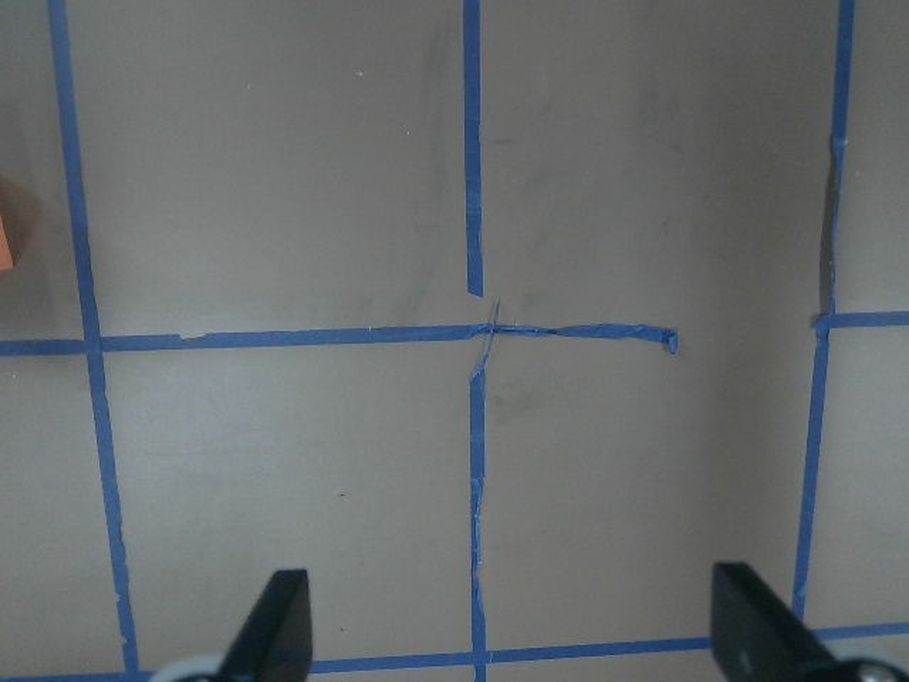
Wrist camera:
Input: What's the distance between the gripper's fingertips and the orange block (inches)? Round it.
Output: Roughly 15 in.
